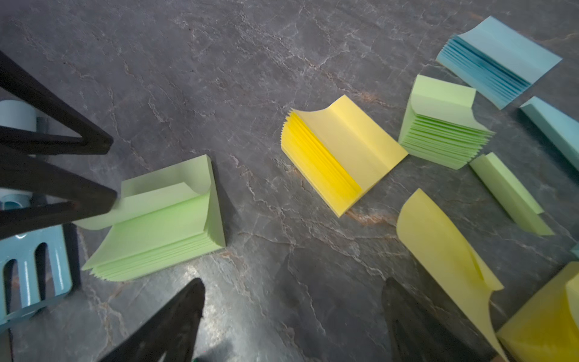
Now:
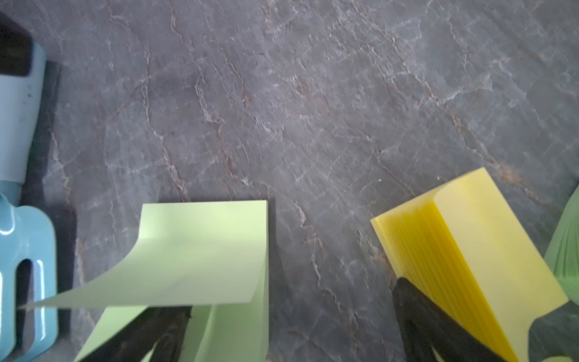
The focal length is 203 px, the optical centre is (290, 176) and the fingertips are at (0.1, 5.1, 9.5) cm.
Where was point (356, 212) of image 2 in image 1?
[272, 148]
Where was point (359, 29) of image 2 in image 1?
[256, 39]
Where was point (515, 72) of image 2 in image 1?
[362, 36]
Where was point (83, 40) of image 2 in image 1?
[61, 97]
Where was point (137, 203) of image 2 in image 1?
[118, 187]
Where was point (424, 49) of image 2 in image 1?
[301, 39]
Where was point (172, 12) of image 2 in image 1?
[124, 62]
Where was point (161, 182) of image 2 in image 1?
[133, 169]
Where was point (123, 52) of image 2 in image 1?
[93, 96]
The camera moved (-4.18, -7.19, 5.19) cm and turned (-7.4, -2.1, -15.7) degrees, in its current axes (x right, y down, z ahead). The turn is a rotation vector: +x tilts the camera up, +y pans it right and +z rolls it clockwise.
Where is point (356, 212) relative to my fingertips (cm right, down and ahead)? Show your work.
Match in image 1: (272, 148)
Lens distortion: small
Corrected for the turn = (272, 148) rotated by (7.4, 2.1, 15.7) degrees = (291, 118)
Disparity in y = 118 - 212 = -94 px
Pixels from centre = 118 - 176 = -58 px
Depth = (focal length · move down - pixels from centre · move ahead) / disparity = (203 · (-7.19) - (-58) · 5.19) / (-94) = (-1459.57 - (-301.02)) / (-94) = -1158.55 / (-94) = 12.3 cm
Right of the camera = (x - centre x) · depth / focal length = (356 - 290) · 12.3 / 203 = 4.0 cm
Down from the camera = (y - centre y) · depth / focal length = (212 - 176) · 12.3 / 203 = 2.2 cm
Offset = (right, down, depth) - fingertips = (4.0, 2.2, 12.3) - (0.1, 5.1, 9.5) = (3.9, -2.9, 2.8) cm
Is that point where the fingertips would close? no
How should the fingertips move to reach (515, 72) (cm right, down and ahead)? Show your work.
Match in image 1: (362, 36)
Lens distortion: small, but non-square pixels can throw off triangulation
Depth ≈ 15.3 cm
Right of the camera ≈ 17.0 cm
Down from the camera ≈ -7.3 cm
Offset = (right, down, depth) - fingertips = (17.0, -7.3, 15.3) - (0.1, 5.1, 9.5) = (16.9, -12.4, 5.8) cm
Is that point where the fingertips would close? no
